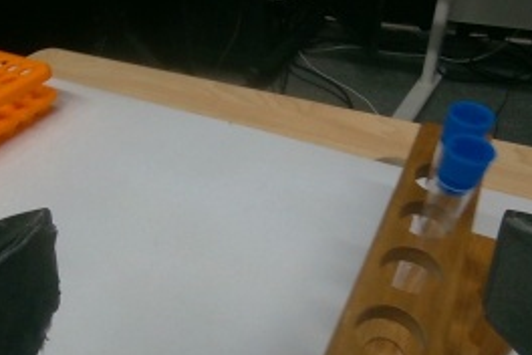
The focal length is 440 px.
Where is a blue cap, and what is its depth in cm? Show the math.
Pixel: (466, 150)
Opposite edges: (466, 136), (466, 190)
Size in the image = 190 − 136 = 54 px
Actual size ≈ 2.0 cm
Depth = focal length × actual size ÷ size in the image = 440 × 2.0 ÷ 54 = 16.3 cm
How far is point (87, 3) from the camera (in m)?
1.518
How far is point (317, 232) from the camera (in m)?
0.301
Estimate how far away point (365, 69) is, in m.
1.779
